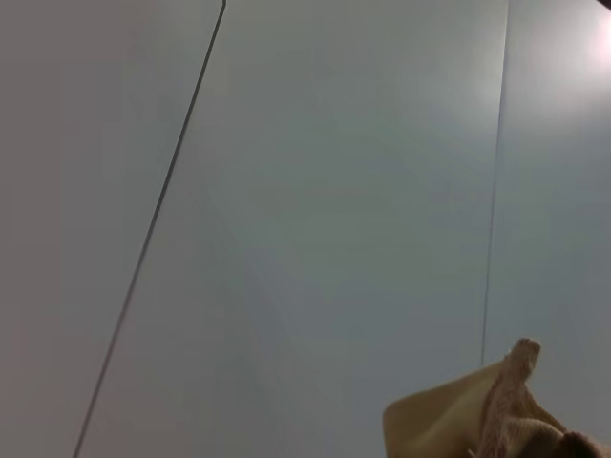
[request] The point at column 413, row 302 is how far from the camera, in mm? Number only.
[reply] 604
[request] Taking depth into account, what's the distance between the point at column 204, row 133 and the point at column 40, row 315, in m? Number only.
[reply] 0.202
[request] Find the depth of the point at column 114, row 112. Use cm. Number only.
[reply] 47.2
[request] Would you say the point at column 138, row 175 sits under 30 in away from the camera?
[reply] yes
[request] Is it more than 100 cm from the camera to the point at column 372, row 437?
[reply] no
